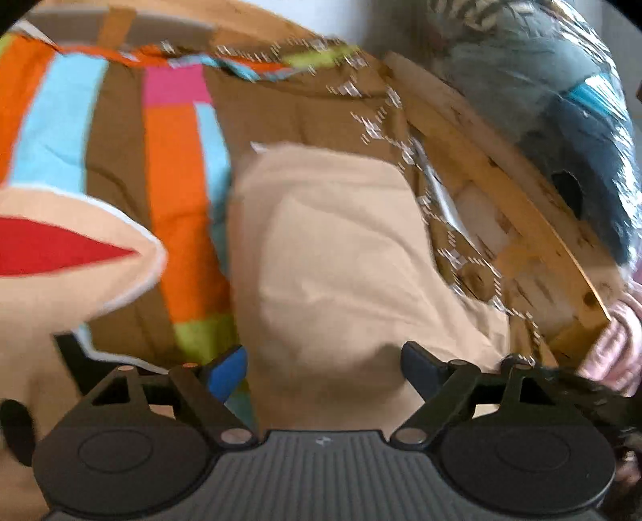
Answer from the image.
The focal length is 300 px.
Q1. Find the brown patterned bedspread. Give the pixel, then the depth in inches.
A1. (321, 108), 14.9 inches

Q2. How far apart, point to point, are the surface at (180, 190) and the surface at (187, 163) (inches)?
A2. 1.3

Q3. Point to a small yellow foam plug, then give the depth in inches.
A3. Not in the image

